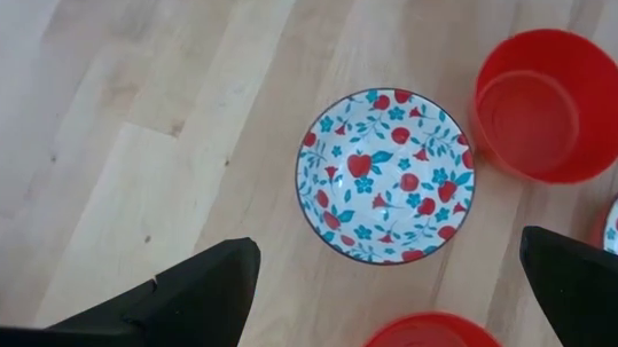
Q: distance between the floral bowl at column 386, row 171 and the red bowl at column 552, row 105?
15.5 cm
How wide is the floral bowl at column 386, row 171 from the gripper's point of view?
11.9 cm
